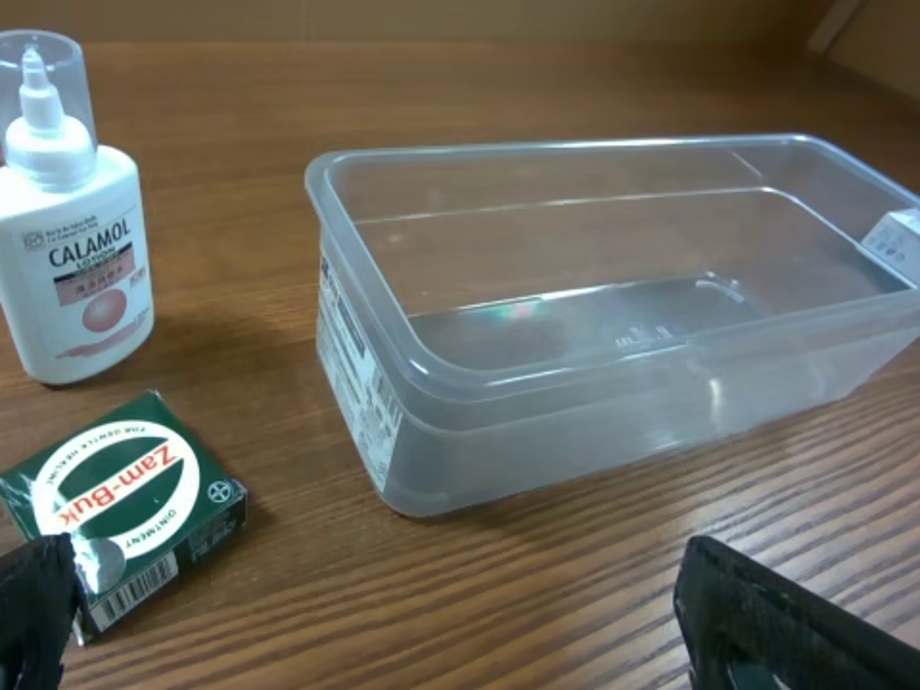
### Would a sideways shift to the camera's left take the gripper away from or toward the white bottle at column 58, row 219?
toward

### Which half of the photo could you skip when looking for the white bottle at column 58, row 219, left or right?
right

### Mirror this picture across its horizontal midline: is the container at column 602, row 299 now right or left of centre?
right

